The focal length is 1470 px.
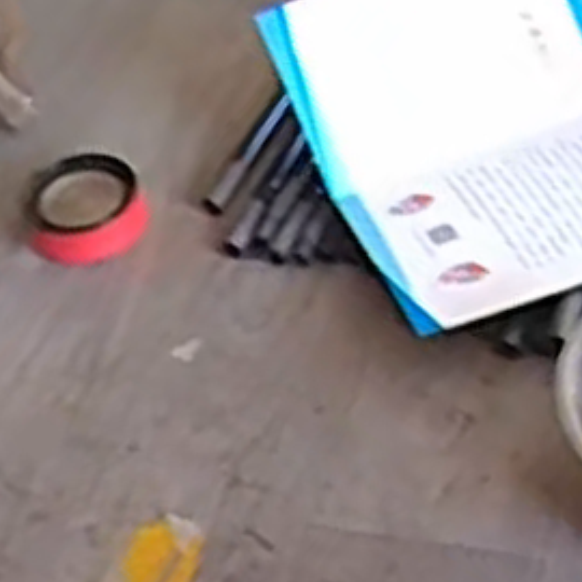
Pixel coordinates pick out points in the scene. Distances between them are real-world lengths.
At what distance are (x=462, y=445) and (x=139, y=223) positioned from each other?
27.9cm

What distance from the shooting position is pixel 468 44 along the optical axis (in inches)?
38.72

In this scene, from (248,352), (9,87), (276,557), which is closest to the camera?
(276,557)

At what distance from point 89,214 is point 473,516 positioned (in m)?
0.34

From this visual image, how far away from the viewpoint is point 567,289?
2.833ft

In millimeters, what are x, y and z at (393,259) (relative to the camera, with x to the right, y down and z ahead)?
(62, -19, 886)

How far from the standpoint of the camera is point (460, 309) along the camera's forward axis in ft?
2.77

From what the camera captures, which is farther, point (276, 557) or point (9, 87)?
point (9, 87)

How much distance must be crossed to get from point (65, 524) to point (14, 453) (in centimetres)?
6.5

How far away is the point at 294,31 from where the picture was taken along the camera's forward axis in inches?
38.73

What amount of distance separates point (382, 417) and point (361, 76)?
0.25 m

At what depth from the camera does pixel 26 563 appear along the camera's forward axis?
80.1 centimetres

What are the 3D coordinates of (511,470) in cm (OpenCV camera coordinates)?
(12.3, 10.0, 81.2)

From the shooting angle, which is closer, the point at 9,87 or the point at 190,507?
the point at 190,507

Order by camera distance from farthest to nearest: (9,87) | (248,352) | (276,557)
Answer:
(9,87)
(248,352)
(276,557)

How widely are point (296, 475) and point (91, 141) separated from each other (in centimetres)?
35.9

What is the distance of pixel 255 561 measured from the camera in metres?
0.78

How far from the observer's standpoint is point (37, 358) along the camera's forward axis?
0.92 m

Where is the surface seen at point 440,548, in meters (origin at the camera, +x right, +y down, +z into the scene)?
(0.079, 0.135, 0.769)

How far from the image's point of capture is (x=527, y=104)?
38.02 inches

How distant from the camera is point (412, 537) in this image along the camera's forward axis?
2.548 ft

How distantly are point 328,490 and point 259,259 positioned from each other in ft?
0.63
